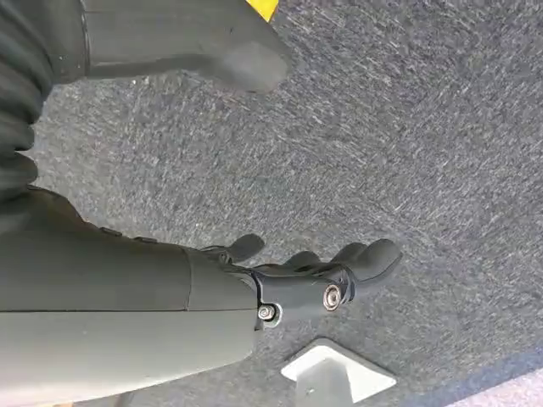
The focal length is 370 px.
<question>nearer the camera? the spot at pixel (201, 119) or the spot at pixel (429, 371)
Answer in a sentence.</question>
<answer>Of the spot at pixel (201, 119) and the spot at pixel (429, 371), the one in front from the camera's view is the spot at pixel (201, 119).</answer>
<question>The spot at pixel (179, 180) or the spot at pixel (194, 385): which one is nearer the camera? Answer in a sentence.</question>
<answer>Of the spot at pixel (179, 180) and the spot at pixel (194, 385), the one in front from the camera's view is the spot at pixel (179, 180).</answer>
<question>Could you check if the spot at pixel (137, 149) is closer to the camera than 50 cm? (yes/no)</question>
<answer>no</answer>
<question>Let me know the depth of the spot at pixel (400, 282). Answer in a sentence.</question>
<answer>By my estimate, the spot at pixel (400, 282) is 88.6 cm from the camera.</answer>
<question>Guess how far the spot at pixel (478, 302) is from the lens. Answer in a sentence.</question>
<answer>The scene depth at the spot at pixel (478, 302) is 86.0 cm.</answer>
<question>Find the distance between the spot at pixel (478, 302) and the spot at pixel (137, 149). Answer in a sentence.</question>
<answer>A straight line from the spot at pixel (478, 302) to the spot at pixel (137, 149) would be 88.8 cm long.</answer>
